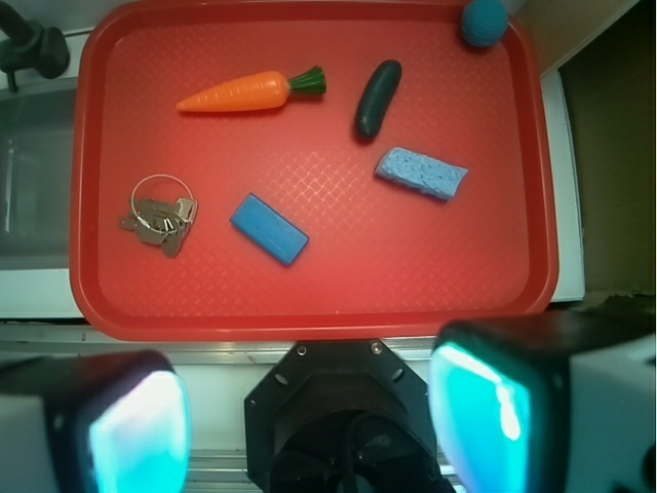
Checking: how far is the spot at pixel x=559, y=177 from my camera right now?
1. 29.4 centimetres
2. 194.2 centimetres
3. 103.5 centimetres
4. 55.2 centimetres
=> 1. 29.4 centimetres
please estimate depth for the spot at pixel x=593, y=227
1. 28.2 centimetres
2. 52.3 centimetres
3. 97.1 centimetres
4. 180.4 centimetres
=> 1. 28.2 centimetres
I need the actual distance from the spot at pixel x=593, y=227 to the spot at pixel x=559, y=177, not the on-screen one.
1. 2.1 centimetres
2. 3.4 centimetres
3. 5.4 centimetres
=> 3. 5.4 centimetres
